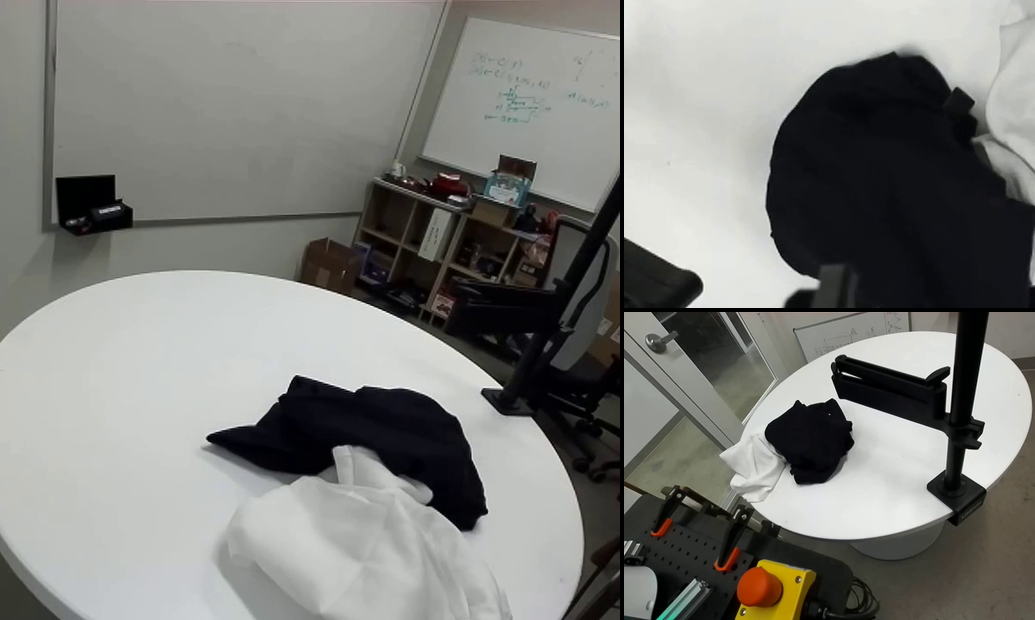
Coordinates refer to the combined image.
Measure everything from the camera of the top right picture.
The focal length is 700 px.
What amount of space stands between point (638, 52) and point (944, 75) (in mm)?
312

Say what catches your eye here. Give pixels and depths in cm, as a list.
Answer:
- dark cloth (910, 214): 57.0 cm

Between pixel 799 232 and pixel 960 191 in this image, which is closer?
pixel 960 191

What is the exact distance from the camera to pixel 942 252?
0.567 metres

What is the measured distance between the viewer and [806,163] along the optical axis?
0.607 meters

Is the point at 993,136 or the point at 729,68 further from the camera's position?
the point at 729,68

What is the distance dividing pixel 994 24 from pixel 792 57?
0.192 metres

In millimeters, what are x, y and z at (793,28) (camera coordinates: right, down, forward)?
(-31, -113, 657)

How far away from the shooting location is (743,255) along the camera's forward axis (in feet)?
2.499

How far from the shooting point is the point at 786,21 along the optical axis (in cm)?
65.7

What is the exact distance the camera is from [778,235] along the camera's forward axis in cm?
64.9

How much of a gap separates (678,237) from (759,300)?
11.3cm

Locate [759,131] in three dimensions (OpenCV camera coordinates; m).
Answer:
(-0.067, -0.021, 0.704)

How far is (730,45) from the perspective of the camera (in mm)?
687

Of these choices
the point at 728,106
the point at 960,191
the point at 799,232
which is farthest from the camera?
the point at 728,106

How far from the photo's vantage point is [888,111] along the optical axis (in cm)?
56.9

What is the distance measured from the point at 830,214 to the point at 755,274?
0.652 ft

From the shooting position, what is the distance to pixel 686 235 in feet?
2.565
